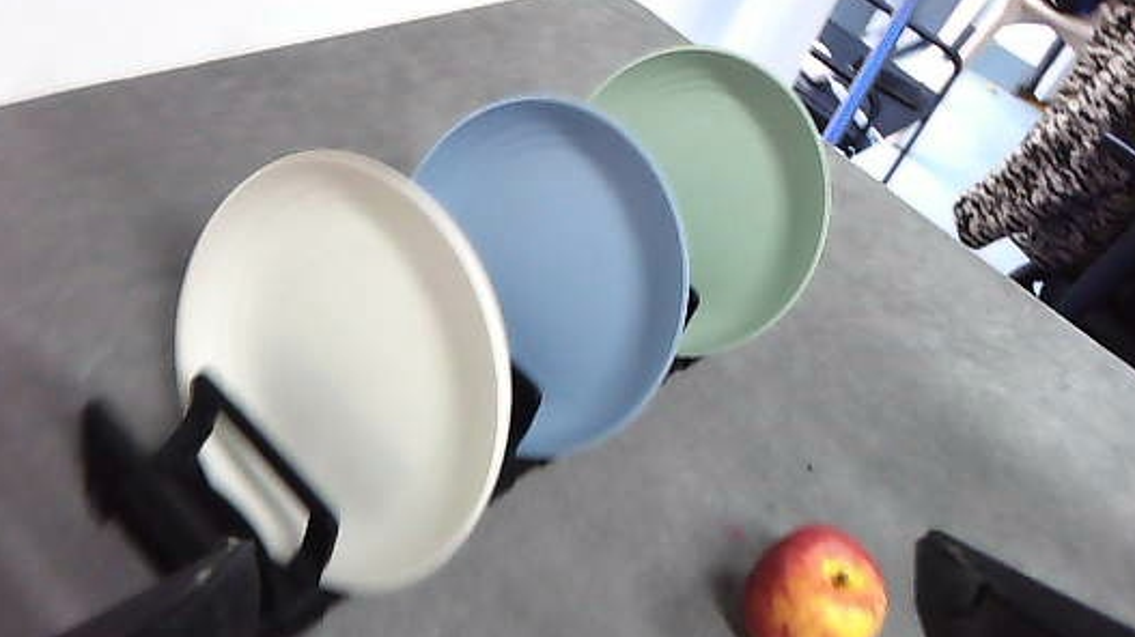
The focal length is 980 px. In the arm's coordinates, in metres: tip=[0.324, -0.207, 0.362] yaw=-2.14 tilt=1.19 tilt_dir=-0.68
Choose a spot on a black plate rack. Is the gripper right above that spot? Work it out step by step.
Black plate rack: pixel (231, 502)
Spot straight below the gripper: below the image
Error right in the image ~ -0.099 m
Error up in the image ~ 0.235 m
Image right, in the arm's axes = (cos(yaw), sin(yaw)) = (cos(-2.14), sin(-2.14)) = (-0.539, -0.842)
Image up, in the arm's axes = (-sin(yaw), cos(yaw)) = (0.842, -0.539)
Move = error right * image right + error up * image up = -0.099 * (-0.539, -0.842) + 0.235 * (0.842, -0.539) = (0.251, -0.043) m
Goal = tip + move = (0.324, -0.207) + (0.251, -0.043) = (0.575, -0.250) m
Length of the move = sqrt(0.251**2 + (-0.043)**2) = 0.255 m
Lined up (within 0.02 m)? 0.255 >= 0.02, so no
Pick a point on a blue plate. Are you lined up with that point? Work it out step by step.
Blue plate: pixel (563, 265)
Spot straight below the gripper: below the image
Error right in the image ~ 0.048 m
Error up in the image ~ 0.375 m
Image right, in the arm's axes = (cos(yaw), sin(yaw)) = (cos(-2.14), sin(-2.14)) = (-0.539, -0.842)
Image up, in the arm's axes = (-sin(yaw), cos(yaw)) = (0.842, -0.539)
Move = error right * image right + error up * image up = 0.048 * (-0.539, -0.842) + 0.375 * (0.842, -0.539) = (0.290, -0.243) m
Goal = tip + move = (0.324, -0.207) + (0.290, -0.243) = (0.614, -0.450) m
Length of the move = sqrt(0.290**2 + (-0.243)**2) = 0.378 m
Lined up (within 0.02 m)? 0.378 >= 0.02, so no
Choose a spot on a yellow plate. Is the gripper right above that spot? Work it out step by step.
Yellow plate: pixel (339, 369)
Spot straight below the gripper: below the image
Error right in the image ~ -0.060 m
Error up in the image ~ 0.281 m
Image right, in the arm's axes = (cos(yaw), sin(yaw)) = (cos(-2.14), sin(-2.14)) = (-0.539, -0.842)
Image up, in the arm's axes = (-sin(yaw), cos(yaw)) = (0.842, -0.539)
Move = error right * image right + error up * image up = -0.060 * (-0.539, -0.842) + 0.281 * (0.842, -0.539) = (0.269, -0.101) m
Goal = tip + move = (0.324, -0.207) + (0.269, -0.101) = (0.593, -0.308) m
Length of the move = sqrt(0.269**2 + (-0.101)**2) = 0.287 m
Lined up (within 0.02 m)? 0.287 >= 0.02, so no
